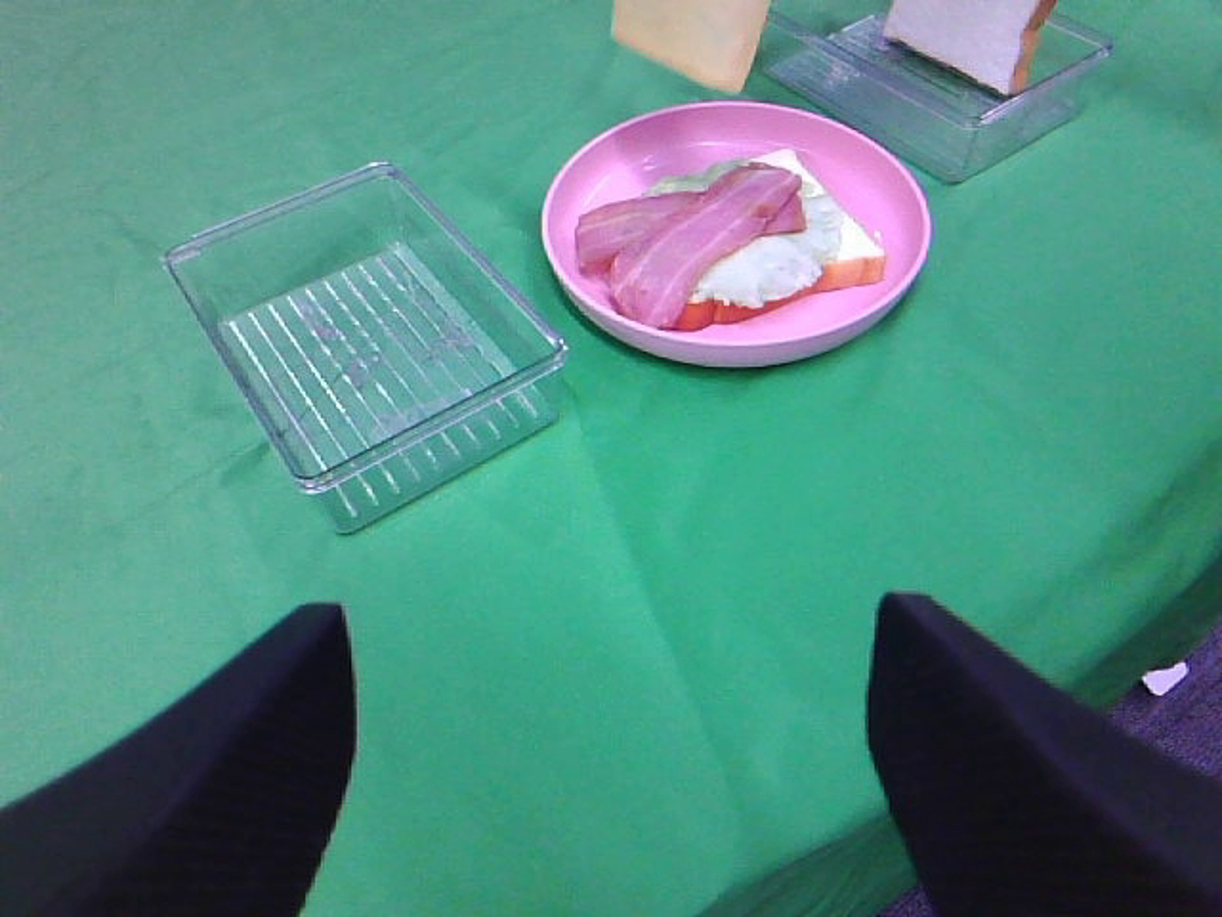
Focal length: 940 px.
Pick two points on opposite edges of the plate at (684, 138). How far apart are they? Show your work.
Actual size ≈ 20.7 cm
Edges: (543, 234), (930, 234)
Size in the image = 930 − 543 = 387 px
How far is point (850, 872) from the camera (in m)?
0.368
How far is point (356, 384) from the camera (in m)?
0.487
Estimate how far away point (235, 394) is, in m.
0.488
